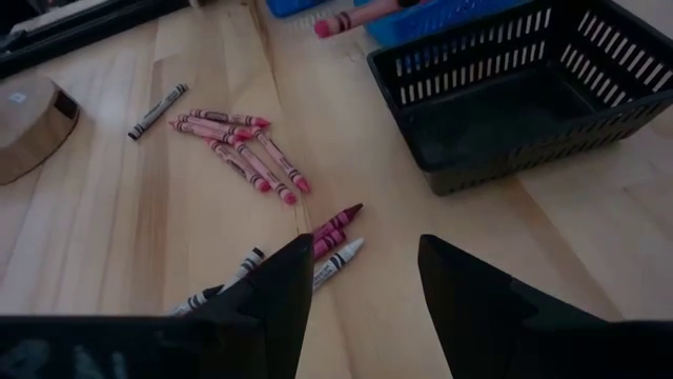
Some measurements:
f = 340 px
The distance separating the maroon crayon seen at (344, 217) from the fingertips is 11.7 cm.
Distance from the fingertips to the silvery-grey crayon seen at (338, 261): 10.3 cm.
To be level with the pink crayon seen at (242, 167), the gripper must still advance 16.5 cm.
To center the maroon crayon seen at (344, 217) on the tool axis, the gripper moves 0.7 cm left and 3.7 cm down.
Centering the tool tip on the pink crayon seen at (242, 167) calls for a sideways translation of 8.8 cm left.
